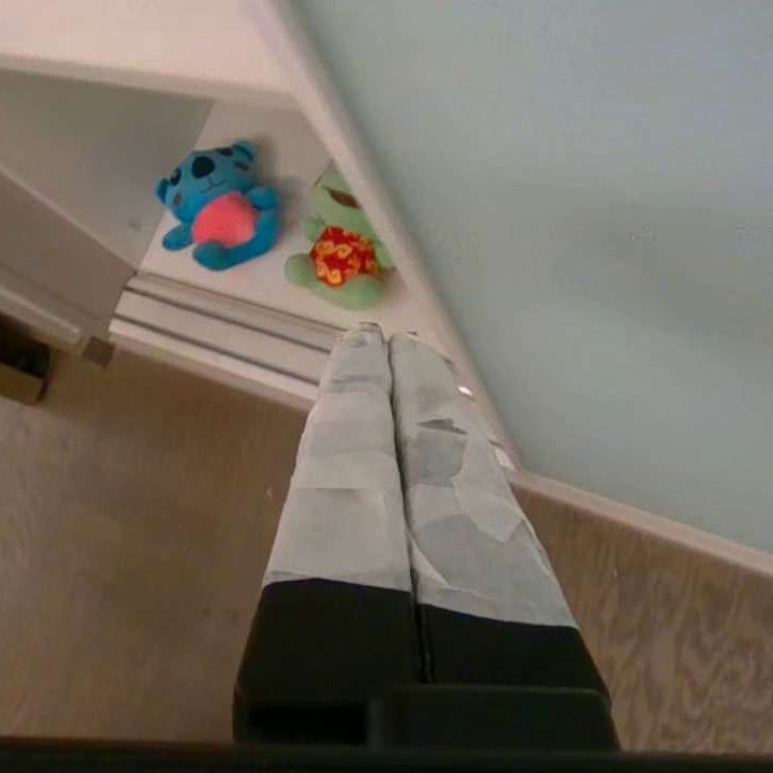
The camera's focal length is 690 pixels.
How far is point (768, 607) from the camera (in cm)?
70.1
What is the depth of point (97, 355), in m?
1.039
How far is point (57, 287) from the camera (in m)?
0.896
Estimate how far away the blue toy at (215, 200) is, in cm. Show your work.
Physical size ≈ 16.0 cm
Opposite edges: (204, 150), (231, 266)
Size in pixels = √((231 − 204)² + (266 − 150)²) = 119 px
Distance from the camera = focal length × physical size / size in pixels = 690 × 16.0 / 119 = 92.8 cm
